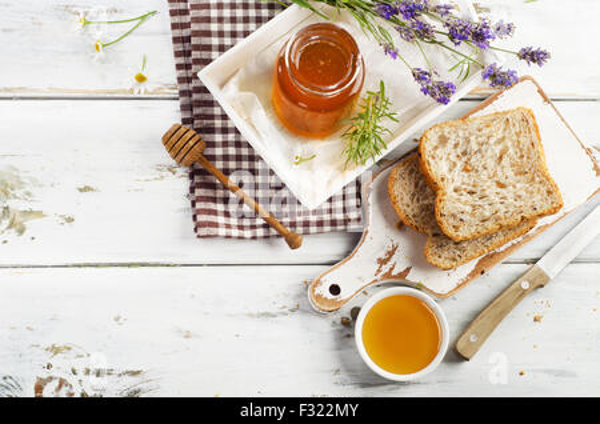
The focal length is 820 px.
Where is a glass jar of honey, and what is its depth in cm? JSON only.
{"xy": [318, 80], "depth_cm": 68.5}
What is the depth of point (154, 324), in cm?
74.5
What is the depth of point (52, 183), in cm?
74.6
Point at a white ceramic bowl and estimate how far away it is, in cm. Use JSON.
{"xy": [414, 295], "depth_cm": 71.8}
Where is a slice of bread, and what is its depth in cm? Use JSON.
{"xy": [487, 174], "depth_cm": 72.8}
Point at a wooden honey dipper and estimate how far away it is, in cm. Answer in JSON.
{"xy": [194, 154], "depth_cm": 70.9}
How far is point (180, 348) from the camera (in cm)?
74.6
